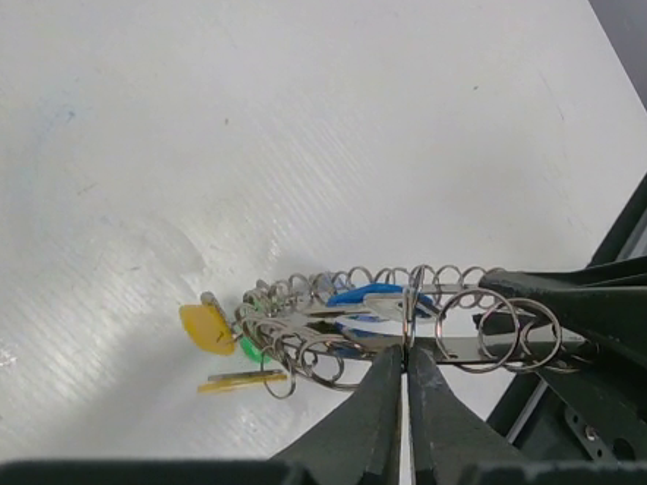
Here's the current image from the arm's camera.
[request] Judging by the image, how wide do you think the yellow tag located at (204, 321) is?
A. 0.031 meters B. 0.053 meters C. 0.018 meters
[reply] C.
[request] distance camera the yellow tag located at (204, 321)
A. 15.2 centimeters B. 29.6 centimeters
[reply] B.
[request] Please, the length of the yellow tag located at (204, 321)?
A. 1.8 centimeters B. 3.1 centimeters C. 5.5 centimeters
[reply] B.
